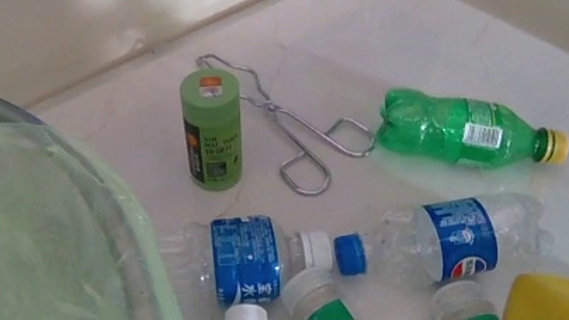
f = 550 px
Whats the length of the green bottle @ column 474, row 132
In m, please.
0.161 metres
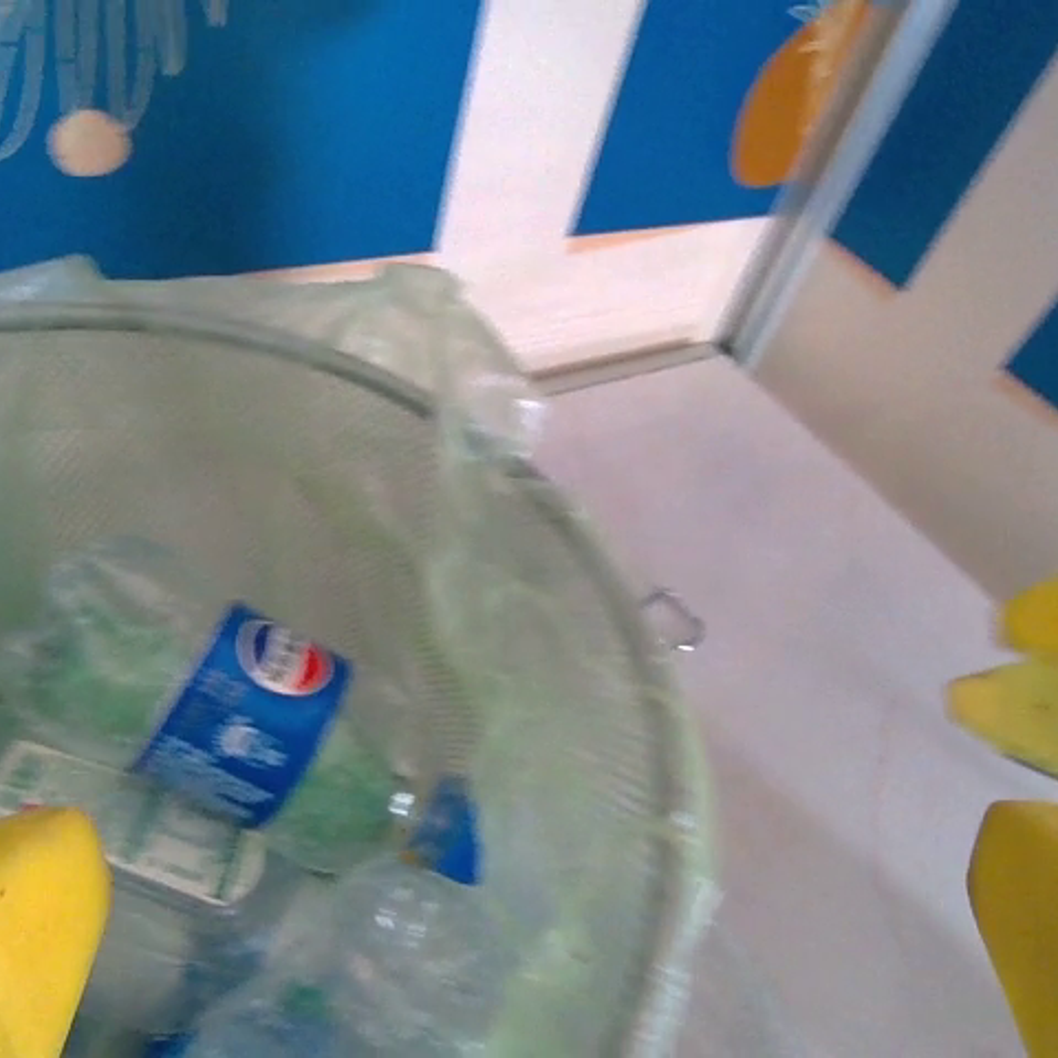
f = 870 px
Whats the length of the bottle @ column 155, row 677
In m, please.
0.116 metres
